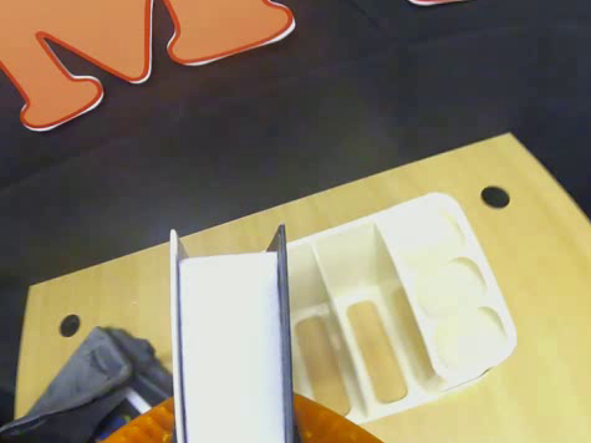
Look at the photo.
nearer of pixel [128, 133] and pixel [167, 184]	pixel [128, 133]
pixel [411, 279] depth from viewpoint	44.0 cm
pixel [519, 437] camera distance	40.3 cm
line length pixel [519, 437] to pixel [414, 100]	58.3 cm
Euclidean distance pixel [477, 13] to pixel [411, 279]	42.9 cm
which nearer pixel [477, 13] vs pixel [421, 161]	pixel [477, 13]
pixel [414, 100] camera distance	59.2 cm
